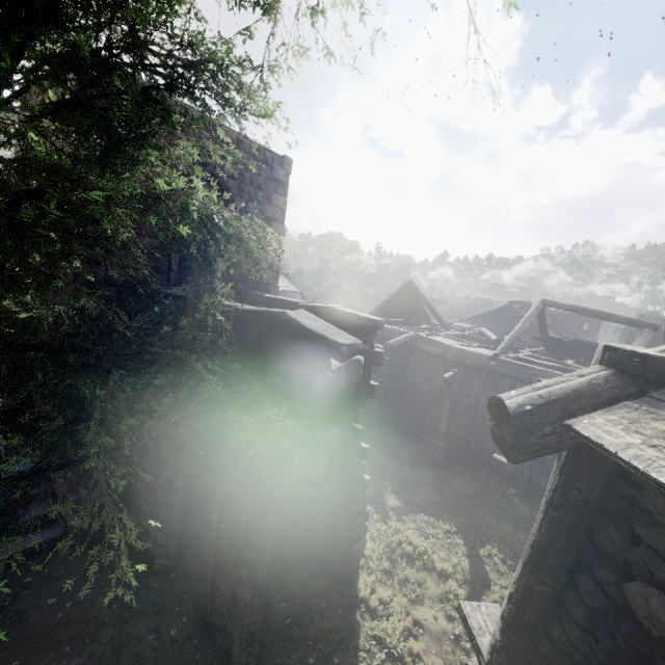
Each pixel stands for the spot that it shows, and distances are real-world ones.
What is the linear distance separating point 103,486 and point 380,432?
1725cm

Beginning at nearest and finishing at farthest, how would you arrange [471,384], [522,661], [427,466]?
1. [522,661]
2. [427,466]
3. [471,384]

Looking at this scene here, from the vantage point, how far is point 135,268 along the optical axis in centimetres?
795

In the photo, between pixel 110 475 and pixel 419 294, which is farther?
pixel 419 294

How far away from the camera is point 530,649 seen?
295 centimetres

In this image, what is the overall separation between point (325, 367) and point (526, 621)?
340 centimetres

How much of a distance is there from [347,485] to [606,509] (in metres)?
6.75

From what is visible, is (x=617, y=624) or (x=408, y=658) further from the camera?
(x=408, y=658)

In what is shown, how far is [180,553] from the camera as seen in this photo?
8289 millimetres

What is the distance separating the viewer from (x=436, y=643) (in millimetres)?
7863

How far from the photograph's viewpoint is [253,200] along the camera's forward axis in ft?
33.8

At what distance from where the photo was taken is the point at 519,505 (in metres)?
13.8

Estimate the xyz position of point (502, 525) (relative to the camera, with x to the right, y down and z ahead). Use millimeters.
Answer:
(6143, 6970, 12023)

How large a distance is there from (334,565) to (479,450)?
1054 cm

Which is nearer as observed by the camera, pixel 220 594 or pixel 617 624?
pixel 617 624

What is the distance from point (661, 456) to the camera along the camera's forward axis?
1.79m

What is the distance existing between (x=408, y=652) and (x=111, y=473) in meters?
8.21

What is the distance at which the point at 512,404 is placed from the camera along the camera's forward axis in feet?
8.48

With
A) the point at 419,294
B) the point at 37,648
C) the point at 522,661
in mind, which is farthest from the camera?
the point at 419,294

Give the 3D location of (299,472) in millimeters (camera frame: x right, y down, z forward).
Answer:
(-503, 2148, 5109)

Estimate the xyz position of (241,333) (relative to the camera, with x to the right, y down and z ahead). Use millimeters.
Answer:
(-1587, 9, 5805)

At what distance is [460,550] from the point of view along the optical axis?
11.0 meters

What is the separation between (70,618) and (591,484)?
934 centimetres
